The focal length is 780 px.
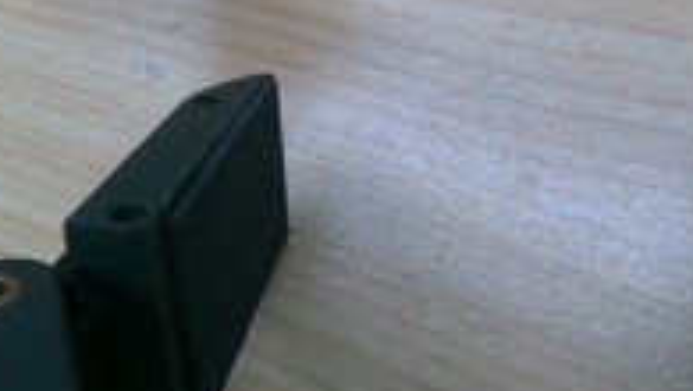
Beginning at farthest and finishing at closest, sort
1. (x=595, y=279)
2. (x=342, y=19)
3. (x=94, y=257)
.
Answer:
1. (x=342, y=19)
2. (x=595, y=279)
3. (x=94, y=257)

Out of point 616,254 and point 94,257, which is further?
point 616,254

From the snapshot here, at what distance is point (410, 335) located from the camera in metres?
0.099

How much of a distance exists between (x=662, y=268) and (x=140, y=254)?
0.066 meters

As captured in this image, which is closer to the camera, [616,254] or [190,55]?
[616,254]

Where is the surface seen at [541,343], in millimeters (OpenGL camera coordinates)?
(24, -18, -96)

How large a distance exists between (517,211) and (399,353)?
2.4 centimetres

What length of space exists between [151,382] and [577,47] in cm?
7.6

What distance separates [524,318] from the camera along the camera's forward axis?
0.321ft

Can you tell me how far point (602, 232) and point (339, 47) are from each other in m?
0.048

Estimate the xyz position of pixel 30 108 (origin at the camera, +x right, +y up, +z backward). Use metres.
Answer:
(-0.045, 0.013, -0.120)

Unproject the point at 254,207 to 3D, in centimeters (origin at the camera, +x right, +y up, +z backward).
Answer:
(-0.9, -0.1, -8.4)

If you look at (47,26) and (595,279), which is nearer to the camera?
(595,279)

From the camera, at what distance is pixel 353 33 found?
0.118 m

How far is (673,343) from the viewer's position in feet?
0.308

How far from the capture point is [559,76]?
0.110 m

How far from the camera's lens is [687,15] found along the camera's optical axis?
11.1cm

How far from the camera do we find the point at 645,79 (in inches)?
4.25

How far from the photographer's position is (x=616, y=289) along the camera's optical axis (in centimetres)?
9.7

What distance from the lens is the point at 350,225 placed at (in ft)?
0.348

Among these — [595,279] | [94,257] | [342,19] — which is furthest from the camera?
[342,19]

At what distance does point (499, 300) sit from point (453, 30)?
0.042m

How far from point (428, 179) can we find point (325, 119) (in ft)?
0.058
